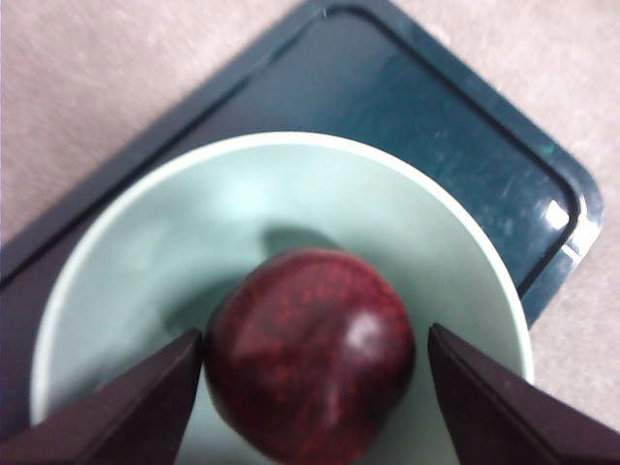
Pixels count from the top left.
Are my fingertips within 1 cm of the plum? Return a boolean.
false
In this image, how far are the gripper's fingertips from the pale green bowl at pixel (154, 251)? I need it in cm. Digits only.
5.7
